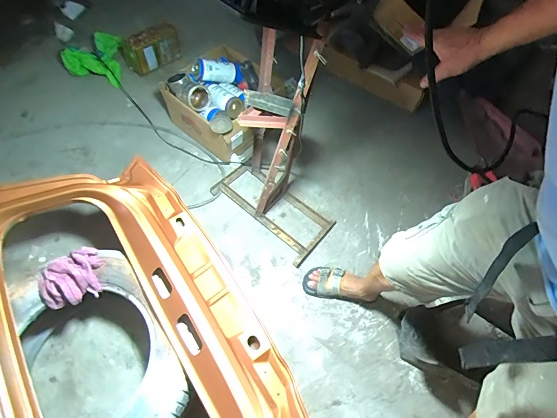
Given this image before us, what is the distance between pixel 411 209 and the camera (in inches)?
54.70

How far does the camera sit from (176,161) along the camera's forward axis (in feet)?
4.718

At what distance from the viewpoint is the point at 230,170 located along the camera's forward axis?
56.03 inches

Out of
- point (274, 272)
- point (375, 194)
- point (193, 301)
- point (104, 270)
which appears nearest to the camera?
point (193, 301)

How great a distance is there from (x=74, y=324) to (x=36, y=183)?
459 millimetres

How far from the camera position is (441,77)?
2.011 ft

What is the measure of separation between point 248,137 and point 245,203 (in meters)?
0.311

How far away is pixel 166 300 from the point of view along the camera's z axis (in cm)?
93.8

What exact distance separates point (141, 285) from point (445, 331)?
3.240 ft

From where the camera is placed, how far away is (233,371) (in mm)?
809

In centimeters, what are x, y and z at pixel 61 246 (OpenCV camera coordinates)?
(-80.3, 14.0, 124.6)

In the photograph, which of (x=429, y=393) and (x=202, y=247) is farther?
(x=429, y=393)

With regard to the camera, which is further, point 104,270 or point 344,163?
point 344,163

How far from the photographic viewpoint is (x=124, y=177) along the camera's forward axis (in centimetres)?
107.5

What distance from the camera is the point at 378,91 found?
5.329 feet

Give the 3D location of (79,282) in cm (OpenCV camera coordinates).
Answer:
(-56.4, 20.7, 95.3)

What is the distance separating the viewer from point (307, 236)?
1.311 metres

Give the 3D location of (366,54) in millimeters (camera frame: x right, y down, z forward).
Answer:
(404, -711, 1548)

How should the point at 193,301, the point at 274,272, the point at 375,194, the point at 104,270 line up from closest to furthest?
the point at 193,301, the point at 104,270, the point at 274,272, the point at 375,194

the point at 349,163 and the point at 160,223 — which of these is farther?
the point at 349,163

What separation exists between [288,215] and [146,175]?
1.842 feet

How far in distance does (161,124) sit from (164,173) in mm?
262

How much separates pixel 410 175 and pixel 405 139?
232mm
